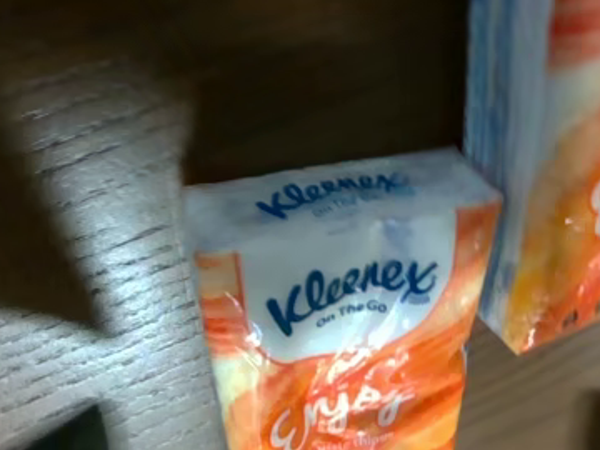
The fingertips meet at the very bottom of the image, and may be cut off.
Prompt: Distance of the packet at [339, 247] from the lens in inches? Number only.
Response: 3.1

Prompt: What horizontal-and-vertical displacement aligns the gripper with the packet at [339, 247] in inches?
Response: right: 0.0, then up: 1.5

